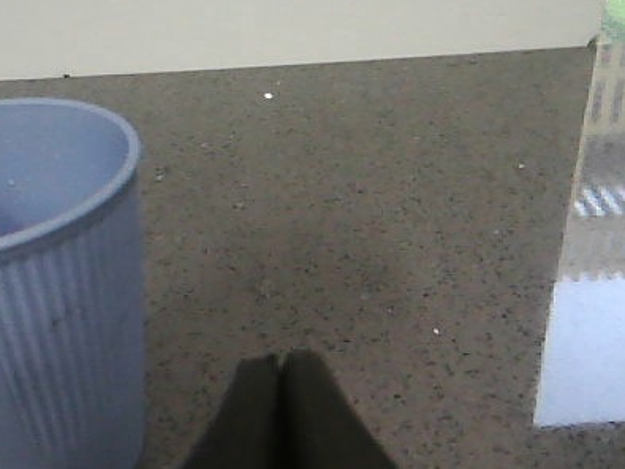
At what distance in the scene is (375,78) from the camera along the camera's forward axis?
499mm

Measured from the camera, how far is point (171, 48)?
1.705 feet

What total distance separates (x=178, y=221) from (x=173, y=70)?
0.641 feet

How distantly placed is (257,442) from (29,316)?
0.11m

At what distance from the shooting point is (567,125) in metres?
0.44

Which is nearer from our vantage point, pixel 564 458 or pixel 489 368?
pixel 564 458

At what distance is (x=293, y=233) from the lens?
1.172ft

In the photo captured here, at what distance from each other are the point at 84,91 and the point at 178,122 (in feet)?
0.28

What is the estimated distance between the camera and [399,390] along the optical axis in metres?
0.28

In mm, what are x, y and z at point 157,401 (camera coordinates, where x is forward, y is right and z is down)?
(273, -54, 58)

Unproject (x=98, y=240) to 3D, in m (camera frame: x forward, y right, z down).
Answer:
(0.185, -0.051, 0.001)

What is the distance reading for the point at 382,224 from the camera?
1.186 feet

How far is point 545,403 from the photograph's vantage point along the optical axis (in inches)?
10.57

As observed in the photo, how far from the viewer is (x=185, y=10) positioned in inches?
19.84

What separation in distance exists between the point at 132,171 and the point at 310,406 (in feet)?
0.36

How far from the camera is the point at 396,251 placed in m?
0.34

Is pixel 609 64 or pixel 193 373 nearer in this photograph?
pixel 193 373

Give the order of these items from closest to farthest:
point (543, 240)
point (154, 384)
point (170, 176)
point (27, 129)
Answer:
point (27, 129)
point (154, 384)
point (543, 240)
point (170, 176)

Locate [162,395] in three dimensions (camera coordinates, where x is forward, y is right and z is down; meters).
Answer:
(0.275, -0.053, 0.057)

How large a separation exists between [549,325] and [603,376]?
0.03 metres

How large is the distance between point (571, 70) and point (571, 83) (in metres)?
0.02

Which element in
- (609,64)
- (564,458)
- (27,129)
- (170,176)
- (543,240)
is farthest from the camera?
(609,64)

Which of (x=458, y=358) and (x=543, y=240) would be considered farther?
(x=543, y=240)
